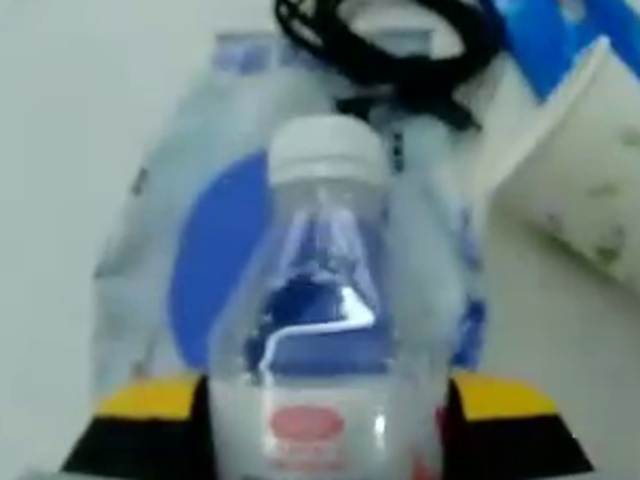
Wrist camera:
wondering how long the cap is
Report lengths in centimeters. Around 3.0 cm, longest side.
